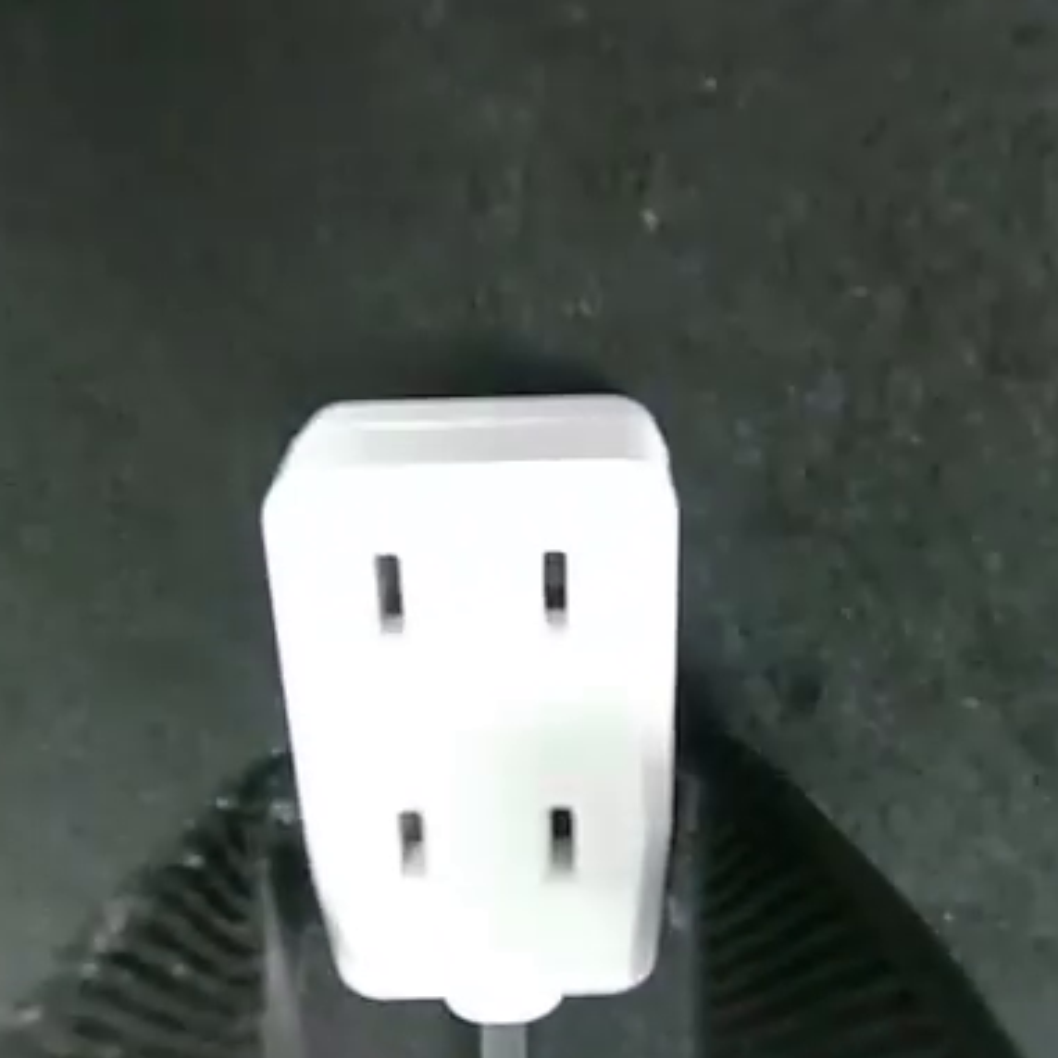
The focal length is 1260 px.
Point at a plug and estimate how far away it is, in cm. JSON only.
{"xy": [467, 548], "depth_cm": 9.6}
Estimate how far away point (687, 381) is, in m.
0.11
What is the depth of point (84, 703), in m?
0.14
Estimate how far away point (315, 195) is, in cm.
11.2
